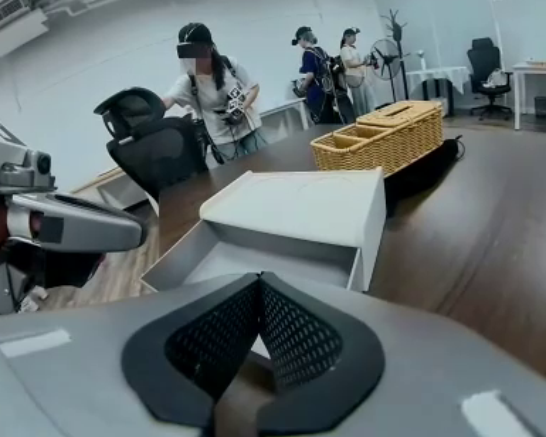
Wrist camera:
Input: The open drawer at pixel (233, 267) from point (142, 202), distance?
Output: Just about 10.1 ft.
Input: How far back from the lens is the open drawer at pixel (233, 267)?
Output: Maybe 1.0 ft.
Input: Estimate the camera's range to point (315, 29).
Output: Maybe 8.7 ft.
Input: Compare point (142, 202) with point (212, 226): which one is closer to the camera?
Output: Pretty sure it's point (212, 226).
